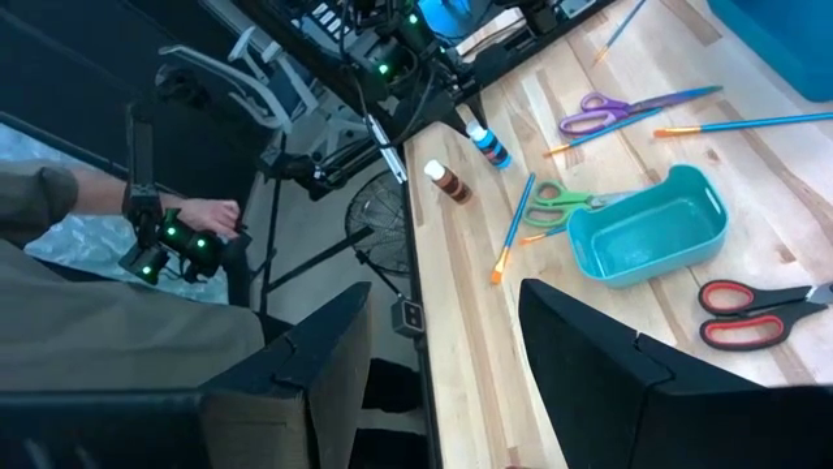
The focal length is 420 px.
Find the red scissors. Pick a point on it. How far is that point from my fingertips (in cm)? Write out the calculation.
Where the fingertips would meet: at (455, 301), depth ≈ 10.9 cm
Red scissors: at (799, 301), depth ≈ 39.5 cm
Ahead = object depth - fingertip depth = 39.5 - 10.9 = 28.6 cm
Right of the fingertips ≈ 35.5 cm
Down from the fingertips ≈ 5.0 cm
Straight-line distance = √(ahead² + right² + down²) = √(28.6² + 35.5² + 5.0²) = 45.9 cm
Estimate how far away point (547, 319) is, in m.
0.089
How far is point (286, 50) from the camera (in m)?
0.728
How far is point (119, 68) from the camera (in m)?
2.453
